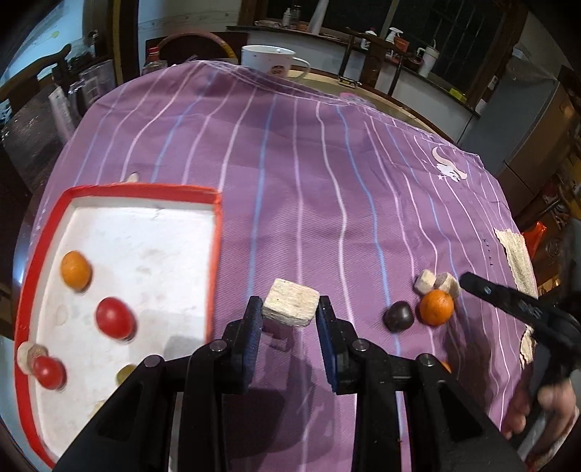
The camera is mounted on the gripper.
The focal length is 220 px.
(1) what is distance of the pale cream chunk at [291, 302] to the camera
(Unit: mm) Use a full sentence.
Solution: The estimated depth of the pale cream chunk at [291, 302] from the camera is 109mm.
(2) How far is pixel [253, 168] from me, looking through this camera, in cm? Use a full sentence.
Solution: Measured from the camera, pixel [253, 168] is 24.2cm away.
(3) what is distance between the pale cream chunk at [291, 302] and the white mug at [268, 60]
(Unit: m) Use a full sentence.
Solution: The actual distance between the pale cream chunk at [291, 302] and the white mug at [268, 60] is close to 0.401m.
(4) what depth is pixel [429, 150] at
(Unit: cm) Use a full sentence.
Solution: From the viewpoint of this photo, pixel [429, 150] is 41.6cm away.
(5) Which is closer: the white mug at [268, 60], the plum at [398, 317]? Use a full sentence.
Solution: Out of the white mug at [268, 60] and the plum at [398, 317], closest to the camera is the plum.
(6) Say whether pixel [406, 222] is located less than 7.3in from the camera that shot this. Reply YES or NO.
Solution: NO
